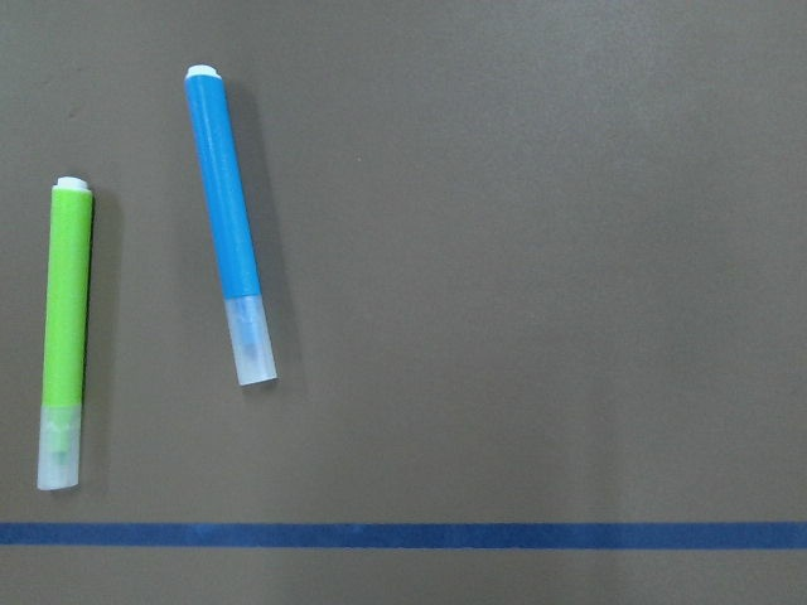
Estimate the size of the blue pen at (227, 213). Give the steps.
Physical size ~ 13.0 cm
Edge pixels: (200, 66), (258, 381)
Size in the image = sqrt((258 - 200)**2 + (381 - 66)**2) = 320 px
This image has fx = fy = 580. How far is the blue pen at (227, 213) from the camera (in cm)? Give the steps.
Depth = focal length * physical size / size in the image = 580 * 13.0 / 320 = 23.6 cm
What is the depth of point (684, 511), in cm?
21.6
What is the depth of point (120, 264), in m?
0.25
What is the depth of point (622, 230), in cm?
22.1
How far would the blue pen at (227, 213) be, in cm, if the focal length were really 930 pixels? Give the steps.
Depth = focal length * physical size / size in the image = 930 * 13.0 / 320 = 37.8 cm
